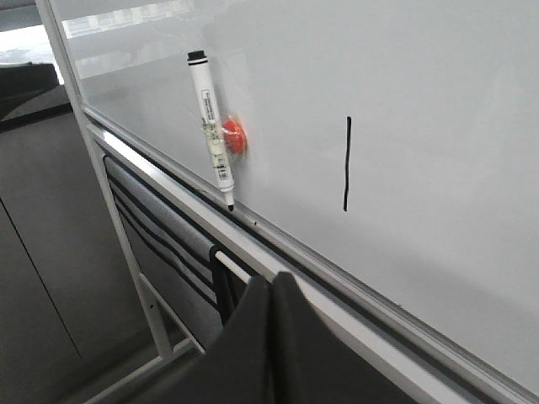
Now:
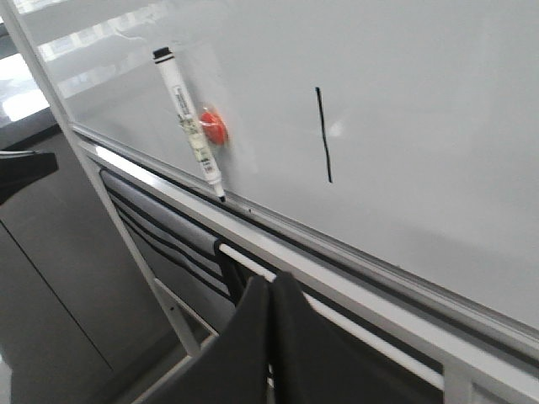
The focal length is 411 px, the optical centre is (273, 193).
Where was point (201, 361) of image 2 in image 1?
on the gripper
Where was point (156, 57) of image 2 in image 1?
[190, 59]
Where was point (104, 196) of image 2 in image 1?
[103, 182]
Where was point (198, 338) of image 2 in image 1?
[172, 340]
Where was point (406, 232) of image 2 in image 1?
[414, 273]
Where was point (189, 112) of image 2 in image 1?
[213, 117]
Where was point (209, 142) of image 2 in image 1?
[227, 150]
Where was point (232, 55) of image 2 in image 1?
[267, 70]
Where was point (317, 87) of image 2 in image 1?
[348, 117]
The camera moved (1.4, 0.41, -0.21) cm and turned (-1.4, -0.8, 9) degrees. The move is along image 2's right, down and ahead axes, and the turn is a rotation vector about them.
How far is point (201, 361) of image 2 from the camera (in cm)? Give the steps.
In image 1: it moves with the camera, so can't triangulate
Estimated depth ≈ 7.3 cm
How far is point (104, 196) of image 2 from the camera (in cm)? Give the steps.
In image 1: (103, 182)
Lens distortion: small
With the camera's turn undone = (103, 182) rotated by (1.4, 0.8, -9) degrees = (109, 198)
Shift in x = 109 − 104 = 5 px, too small to triangulate
Estimated depth ≈ 84.9 cm
